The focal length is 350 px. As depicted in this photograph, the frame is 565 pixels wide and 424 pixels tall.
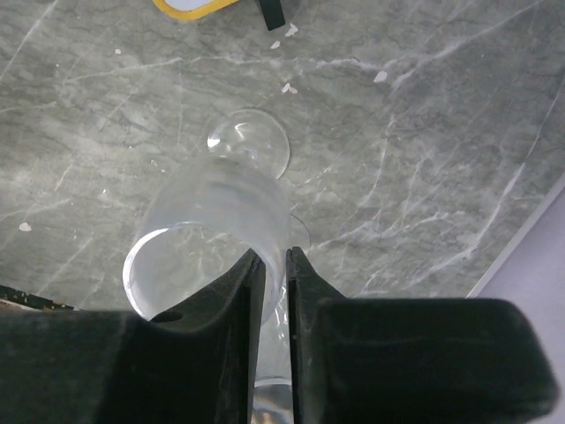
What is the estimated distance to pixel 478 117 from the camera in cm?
28.8

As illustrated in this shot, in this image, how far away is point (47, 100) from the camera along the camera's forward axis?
26.8 cm

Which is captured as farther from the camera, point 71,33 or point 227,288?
point 71,33

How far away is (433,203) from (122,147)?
276 mm

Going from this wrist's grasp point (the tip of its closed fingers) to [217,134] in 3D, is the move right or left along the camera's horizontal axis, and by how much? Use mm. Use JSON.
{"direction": "left", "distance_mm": 56}

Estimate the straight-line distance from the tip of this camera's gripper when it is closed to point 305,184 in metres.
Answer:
0.161

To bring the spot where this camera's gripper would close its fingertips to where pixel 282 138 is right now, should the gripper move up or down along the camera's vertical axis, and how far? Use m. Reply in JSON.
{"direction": "up", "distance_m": 0.076}

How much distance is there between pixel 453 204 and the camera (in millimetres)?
319

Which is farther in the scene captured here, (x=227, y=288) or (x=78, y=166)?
(x=78, y=166)

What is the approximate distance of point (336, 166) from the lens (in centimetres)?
29.9

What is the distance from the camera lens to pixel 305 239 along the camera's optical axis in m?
0.326

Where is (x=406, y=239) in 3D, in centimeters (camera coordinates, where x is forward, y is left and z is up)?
(33.1, -11.2, -2.9)

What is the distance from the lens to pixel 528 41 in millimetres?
266

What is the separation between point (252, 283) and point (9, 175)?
0.982ft

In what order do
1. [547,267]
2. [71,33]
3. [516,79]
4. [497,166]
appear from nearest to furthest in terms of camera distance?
[71,33] → [516,79] → [497,166] → [547,267]

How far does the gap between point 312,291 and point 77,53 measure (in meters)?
0.270

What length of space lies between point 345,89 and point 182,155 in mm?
144

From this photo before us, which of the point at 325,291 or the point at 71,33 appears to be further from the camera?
the point at 71,33

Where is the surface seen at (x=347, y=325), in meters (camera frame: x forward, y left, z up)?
(0.038, -0.006, -0.013)

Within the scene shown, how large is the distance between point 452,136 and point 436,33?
0.083m

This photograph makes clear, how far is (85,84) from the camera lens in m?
0.265

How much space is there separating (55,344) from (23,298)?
1.300 ft

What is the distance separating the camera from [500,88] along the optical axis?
279 mm

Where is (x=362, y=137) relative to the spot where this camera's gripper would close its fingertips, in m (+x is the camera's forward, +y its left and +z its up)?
(0.141, -0.064, 0.077)

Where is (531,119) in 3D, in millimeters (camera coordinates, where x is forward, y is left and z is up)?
(290, -205, 76)

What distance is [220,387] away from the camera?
0.060 m

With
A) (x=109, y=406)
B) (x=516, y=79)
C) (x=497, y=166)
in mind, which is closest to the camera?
(x=109, y=406)
